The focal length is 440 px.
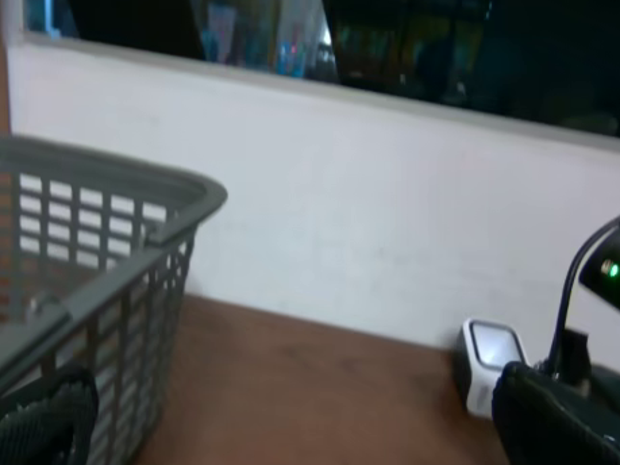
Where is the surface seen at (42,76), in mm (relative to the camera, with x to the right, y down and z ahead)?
(-420, -245, 665)

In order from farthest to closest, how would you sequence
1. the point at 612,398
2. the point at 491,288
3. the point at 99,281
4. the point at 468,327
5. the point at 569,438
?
the point at 491,288
the point at 468,327
the point at 612,398
the point at 99,281
the point at 569,438

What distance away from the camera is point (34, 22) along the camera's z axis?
2.194 ft

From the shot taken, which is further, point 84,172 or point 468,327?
point 468,327

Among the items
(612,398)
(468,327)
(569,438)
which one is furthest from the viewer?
(468,327)

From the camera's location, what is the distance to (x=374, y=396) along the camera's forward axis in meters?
0.59

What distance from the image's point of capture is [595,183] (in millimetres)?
646

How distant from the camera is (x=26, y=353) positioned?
173 mm

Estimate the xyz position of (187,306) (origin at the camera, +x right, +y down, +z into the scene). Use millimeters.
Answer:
(-203, 121, 716)

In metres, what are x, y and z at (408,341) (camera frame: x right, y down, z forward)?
(0.163, 0.181, 0.738)

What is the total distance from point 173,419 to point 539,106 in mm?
646

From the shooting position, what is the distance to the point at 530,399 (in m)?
0.08

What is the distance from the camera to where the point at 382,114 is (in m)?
0.64

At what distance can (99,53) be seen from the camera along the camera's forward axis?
65.9 cm

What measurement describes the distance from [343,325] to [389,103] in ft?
1.20

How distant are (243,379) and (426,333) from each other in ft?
1.07

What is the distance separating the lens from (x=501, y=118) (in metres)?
0.65

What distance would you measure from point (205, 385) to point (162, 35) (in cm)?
51.7

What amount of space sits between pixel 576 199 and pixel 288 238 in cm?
43.3

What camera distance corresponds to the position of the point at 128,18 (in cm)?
65.6

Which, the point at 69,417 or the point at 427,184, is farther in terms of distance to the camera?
the point at 427,184

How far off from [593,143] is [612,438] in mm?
693

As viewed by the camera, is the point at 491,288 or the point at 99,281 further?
the point at 491,288
